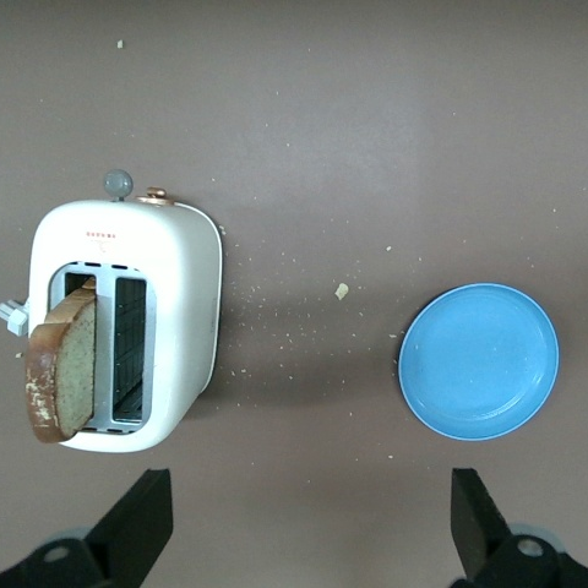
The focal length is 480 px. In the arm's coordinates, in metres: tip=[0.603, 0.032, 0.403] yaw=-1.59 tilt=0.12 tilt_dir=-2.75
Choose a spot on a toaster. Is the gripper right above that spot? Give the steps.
Toaster: pixel (169, 308)
Spot straight below the gripper: (317, 283)
Error right in the picture ≈ -0.124 m
Error up in the picture ≈ 0.010 m, after correcting for the viewing angle (in raw pixels, the point is below the landing spot)
Picture right, in the arm's axes = (cos(yaw), sin(yaw)) = (cos(-1.59), sin(-1.59)) = (-0.019, -1.000)
Picture up, in the arm's axes = (-sin(yaw), cos(yaw)) = (1.000, -0.019)
Move = error right × picture right + error up × picture up = -0.124 × (-0.019, -1.000) + 0.010 × (1.000, -0.019) = (0.012, 0.124) m
Target = tip + move = (0.603, 0.032) + (0.012, 0.124) = (0.615, 0.156) m
Length of the move = √(0.012² + 0.124²) = 0.125 m
Lined up (within 0.02 m)? 0.125 ≥ 0.02, so no
